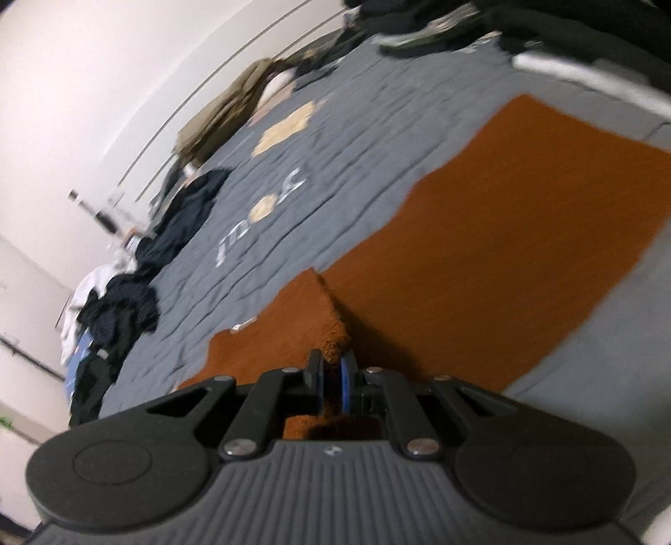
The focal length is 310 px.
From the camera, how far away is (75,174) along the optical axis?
1406 millimetres

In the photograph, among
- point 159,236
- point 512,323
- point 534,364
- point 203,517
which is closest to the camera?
point 203,517

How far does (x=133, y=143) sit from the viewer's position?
4.549 ft

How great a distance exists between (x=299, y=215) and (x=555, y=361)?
0.343 metres

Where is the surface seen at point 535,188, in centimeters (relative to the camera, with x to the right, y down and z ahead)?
(15.1, -7.0, 18.9)

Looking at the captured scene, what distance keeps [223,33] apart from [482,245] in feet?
5.564

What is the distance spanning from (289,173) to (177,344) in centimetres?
33.5

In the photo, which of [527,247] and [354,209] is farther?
[354,209]

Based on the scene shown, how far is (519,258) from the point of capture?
176mm

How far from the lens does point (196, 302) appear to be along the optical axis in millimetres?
468

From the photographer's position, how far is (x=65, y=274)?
70.31 inches

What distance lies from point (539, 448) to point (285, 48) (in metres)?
1.753

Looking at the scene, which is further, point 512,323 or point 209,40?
point 209,40

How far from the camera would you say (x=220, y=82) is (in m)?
1.304

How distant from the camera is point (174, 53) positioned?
1.161m

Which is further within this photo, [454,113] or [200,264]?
[200,264]

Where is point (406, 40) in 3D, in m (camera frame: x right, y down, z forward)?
(0.148, -0.482, 0.471)

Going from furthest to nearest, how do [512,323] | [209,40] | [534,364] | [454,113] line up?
[209,40] > [454,113] > [512,323] > [534,364]

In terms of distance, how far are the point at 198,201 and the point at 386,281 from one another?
2.289 feet

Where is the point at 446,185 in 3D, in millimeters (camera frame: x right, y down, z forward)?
(100, -84, 250)

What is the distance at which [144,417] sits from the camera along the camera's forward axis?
0.059m

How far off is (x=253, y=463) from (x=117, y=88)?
6.506ft

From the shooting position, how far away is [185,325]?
1.464ft
